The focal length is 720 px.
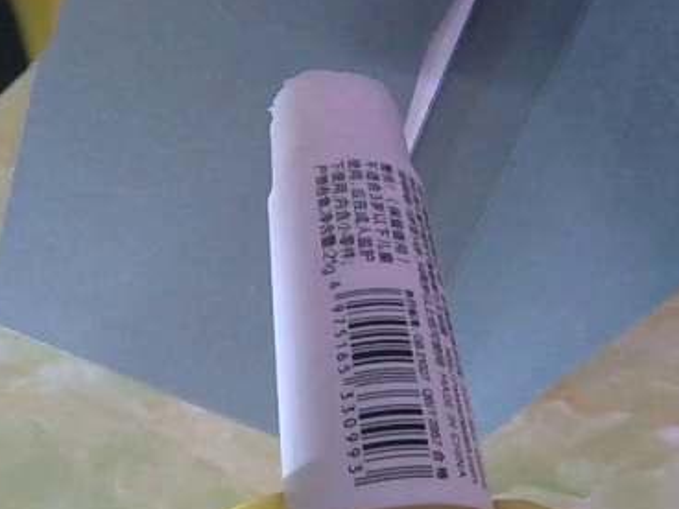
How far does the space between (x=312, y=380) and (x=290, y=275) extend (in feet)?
0.054

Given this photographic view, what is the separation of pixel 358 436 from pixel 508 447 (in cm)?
12.6

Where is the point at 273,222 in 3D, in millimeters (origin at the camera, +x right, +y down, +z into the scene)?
(-9, -5, 104)

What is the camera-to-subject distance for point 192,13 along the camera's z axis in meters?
0.163

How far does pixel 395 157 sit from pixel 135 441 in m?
0.138

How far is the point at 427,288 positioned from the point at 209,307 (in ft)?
0.351

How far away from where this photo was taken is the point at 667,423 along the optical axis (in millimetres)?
181

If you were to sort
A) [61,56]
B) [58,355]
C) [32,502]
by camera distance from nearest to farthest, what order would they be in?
[61,56] < [58,355] < [32,502]

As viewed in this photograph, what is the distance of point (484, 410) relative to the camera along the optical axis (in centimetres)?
18.5

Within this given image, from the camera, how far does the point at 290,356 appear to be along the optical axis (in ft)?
0.288

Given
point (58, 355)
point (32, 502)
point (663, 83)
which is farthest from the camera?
point (32, 502)

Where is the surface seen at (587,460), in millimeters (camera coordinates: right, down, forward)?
(67, 55, 189)

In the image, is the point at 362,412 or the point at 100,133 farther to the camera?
the point at 100,133

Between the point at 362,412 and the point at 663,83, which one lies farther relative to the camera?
the point at 663,83

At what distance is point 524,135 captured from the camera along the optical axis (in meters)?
0.160

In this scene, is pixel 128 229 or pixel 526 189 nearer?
pixel 526 189

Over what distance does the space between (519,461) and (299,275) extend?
0.125m

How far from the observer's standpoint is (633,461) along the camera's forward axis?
0.187m

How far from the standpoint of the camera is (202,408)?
0.658 feet

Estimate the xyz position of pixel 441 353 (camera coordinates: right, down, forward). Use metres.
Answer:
(0.012, 0.012, 0.086)

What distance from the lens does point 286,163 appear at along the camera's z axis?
107 millimetres

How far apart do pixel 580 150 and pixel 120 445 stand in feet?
0.489

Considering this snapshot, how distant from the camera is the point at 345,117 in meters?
0.109
